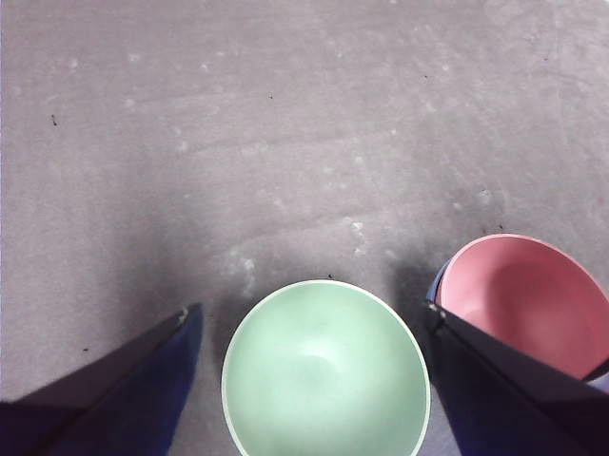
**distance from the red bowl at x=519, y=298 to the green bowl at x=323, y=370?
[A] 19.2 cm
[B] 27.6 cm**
A

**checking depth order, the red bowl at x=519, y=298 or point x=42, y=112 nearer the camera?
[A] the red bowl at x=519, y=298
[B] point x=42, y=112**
A

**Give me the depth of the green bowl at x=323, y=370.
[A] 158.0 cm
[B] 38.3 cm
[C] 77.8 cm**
B

